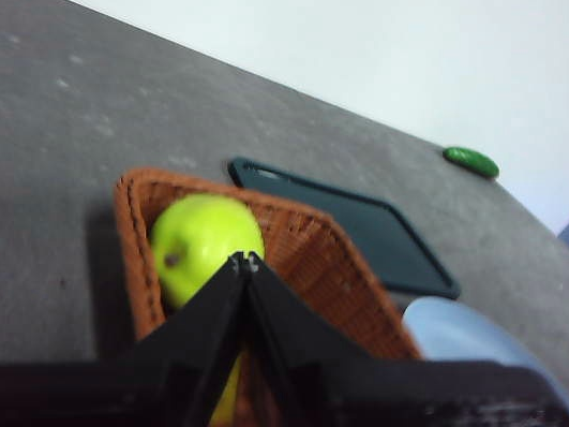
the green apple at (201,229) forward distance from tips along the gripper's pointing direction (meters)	0.143
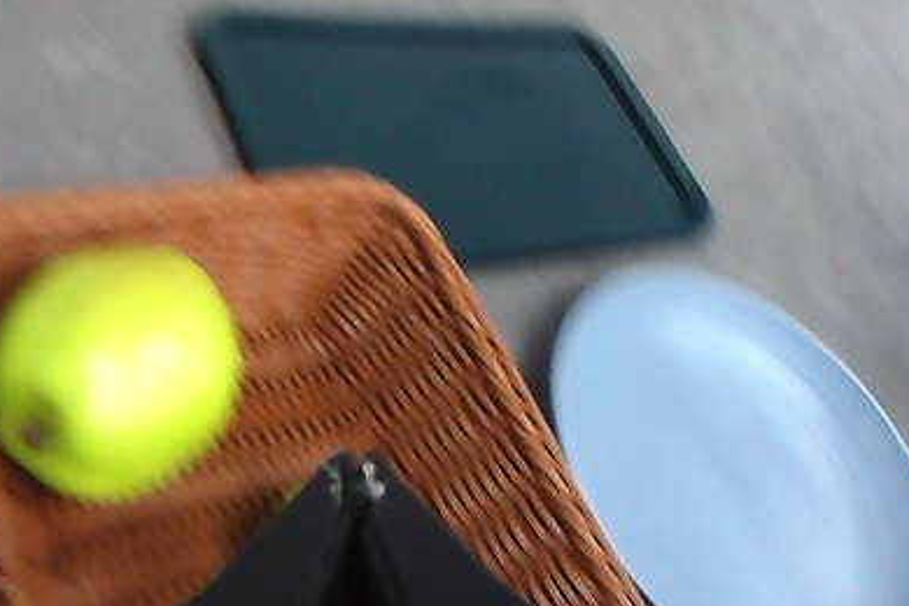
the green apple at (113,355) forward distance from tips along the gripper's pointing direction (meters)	0.165
